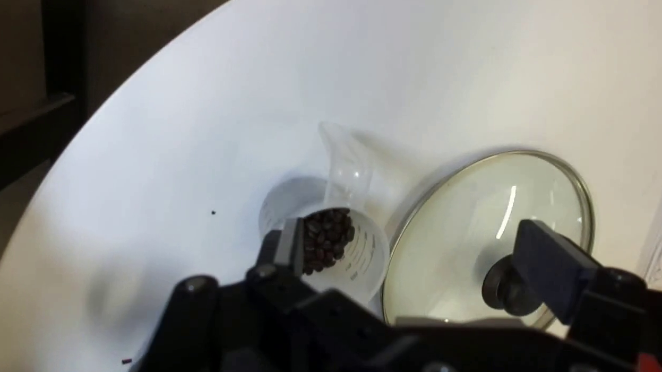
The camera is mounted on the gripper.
Estimate the distance that separates the point at x=206, y=316 and the point at x=300, y=140. Use centimetres. Round it. Say it as you would aloud. Answer: Twenty-three centimetres
Estimate the camera's range to the point at x=27, y=262. Use centimetres. Round it. Say it as you would aloud. Answer: Twenty-eight centimetres
please estimate depth for the point at x=359, y=99
Use centimetres. Round it. Say it as you would aloud. Answer: Thirty-two centimetres
What's farther from the viewpoint: the point at x=359, y=37 or the point at x=431, y=347? Answer: The point at x=359, y=37
Quick one: depth of the point at x=206, y=316 in centimetres? Round it. Say it as you would aloud. Answer: Ten centimetres
